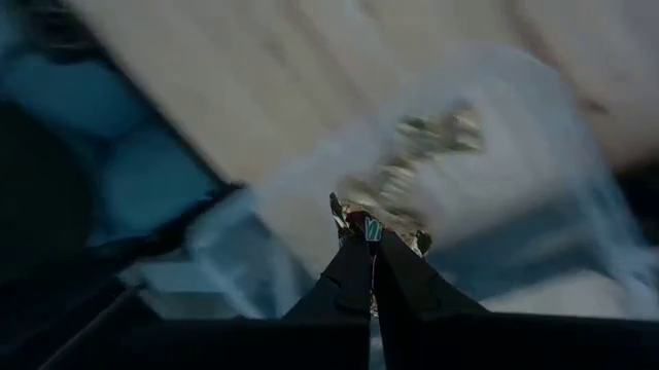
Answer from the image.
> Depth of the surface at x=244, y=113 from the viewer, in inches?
About 14.1 in
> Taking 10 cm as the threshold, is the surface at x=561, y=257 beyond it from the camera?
Yes
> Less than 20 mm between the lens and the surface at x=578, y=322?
No
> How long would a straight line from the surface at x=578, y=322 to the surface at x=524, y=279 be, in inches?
About 14.6 in
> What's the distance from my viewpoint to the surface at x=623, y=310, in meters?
About 0.341 m
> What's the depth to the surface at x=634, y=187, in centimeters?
About 28.0 cm
